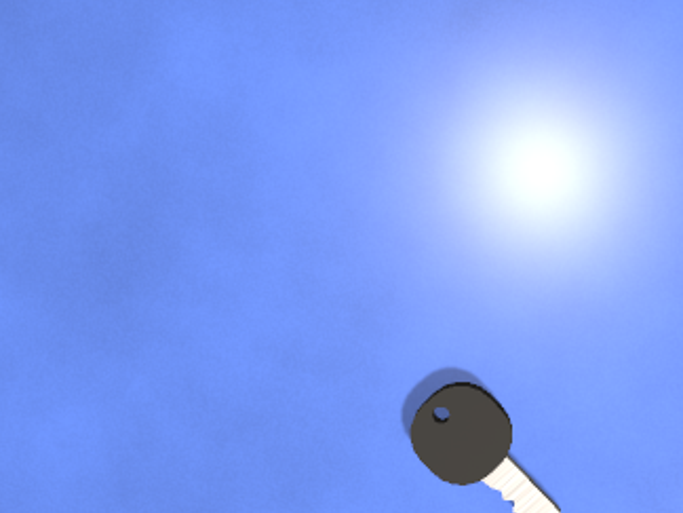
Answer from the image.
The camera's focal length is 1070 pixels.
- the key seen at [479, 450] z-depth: 9.8 inches
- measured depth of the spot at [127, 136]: 10.1 inches
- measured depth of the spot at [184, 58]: 9.9 inches
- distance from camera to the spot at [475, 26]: 9.3 inches
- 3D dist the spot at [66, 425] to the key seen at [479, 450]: 4.0 inches
